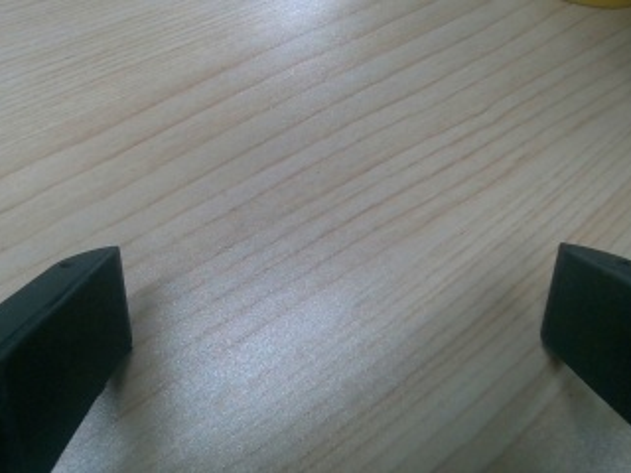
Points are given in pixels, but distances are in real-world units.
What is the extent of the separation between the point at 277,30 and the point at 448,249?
3.56 inches

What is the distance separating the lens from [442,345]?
9.9cm

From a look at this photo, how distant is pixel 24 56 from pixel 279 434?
0.138 meters

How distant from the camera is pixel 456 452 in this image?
9.0 cm

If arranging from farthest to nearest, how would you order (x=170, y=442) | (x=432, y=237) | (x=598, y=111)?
(x=598, y=111) > (x=432, y=237) > (x=170, y=442)

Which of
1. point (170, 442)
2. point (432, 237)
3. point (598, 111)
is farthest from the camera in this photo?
point (598, 111)

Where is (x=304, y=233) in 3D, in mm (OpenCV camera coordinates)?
(-3, -1, 109)

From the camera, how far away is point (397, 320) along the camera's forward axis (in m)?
0.101

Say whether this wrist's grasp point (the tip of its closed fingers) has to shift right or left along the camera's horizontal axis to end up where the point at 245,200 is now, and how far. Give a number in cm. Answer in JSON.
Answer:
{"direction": "left", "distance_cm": 2.2}

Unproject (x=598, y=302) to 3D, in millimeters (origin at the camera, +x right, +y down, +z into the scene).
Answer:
(49, 11, 77)

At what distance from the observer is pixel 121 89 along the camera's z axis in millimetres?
127

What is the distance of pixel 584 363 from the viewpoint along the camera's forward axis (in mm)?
80

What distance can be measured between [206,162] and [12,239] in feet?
0.174

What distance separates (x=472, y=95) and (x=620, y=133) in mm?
43

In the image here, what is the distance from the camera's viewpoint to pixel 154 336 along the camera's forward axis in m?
0.096

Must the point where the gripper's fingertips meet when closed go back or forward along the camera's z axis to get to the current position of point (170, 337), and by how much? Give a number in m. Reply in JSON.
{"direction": "back", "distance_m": 0.017}

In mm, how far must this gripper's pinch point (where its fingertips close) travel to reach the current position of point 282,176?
26

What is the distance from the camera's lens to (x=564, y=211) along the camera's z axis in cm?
11.6

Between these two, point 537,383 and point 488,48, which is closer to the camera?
point 537,383

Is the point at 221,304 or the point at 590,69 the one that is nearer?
the point at 221,304

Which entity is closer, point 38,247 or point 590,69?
point 38,247

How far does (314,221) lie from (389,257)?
0.069ft

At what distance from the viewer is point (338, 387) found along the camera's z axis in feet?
0.308

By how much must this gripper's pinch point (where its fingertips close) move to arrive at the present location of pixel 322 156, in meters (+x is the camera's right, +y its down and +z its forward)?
(-0.002, -0.029, 0.007)

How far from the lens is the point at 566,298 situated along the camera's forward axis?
0.275ft

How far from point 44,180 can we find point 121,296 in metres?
0.054

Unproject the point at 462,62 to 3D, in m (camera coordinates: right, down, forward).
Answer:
(0.046, -0.055, 0.138)
